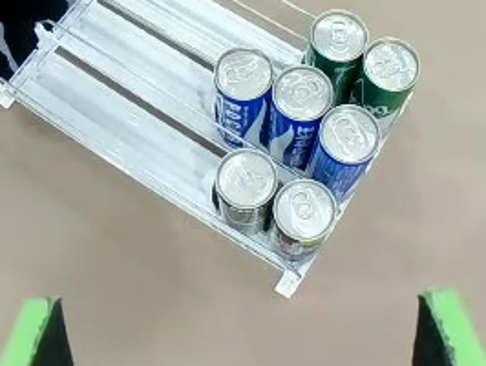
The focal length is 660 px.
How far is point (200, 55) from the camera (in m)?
0.713
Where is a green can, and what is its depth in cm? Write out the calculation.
Pixel: (337, 32)
Endpoints: (309, 47), (361, 63)
Apparent size = sqrt((361 - 309)**2 + (63 - 47)**2) = 54 px
Physical size ~ 4.8 cm
Depth = focal length * physical size / apparent size = 660 * 4.8 / 54 = 58.7 cm
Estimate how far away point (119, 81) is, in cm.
70.0
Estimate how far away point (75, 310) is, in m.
0.611
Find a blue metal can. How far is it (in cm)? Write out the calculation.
Pixel: (304, 92)
Endpoints: (271, 107), (320, 124)
Apparent size = sqrt((320 - 271)**2 + (124 - 107)**2) = 52 px
Physical size ~ 4.2 cm
Depth = focal length * physical size / apparent size = 660 * 4.2 / 52 = 53.3 cm
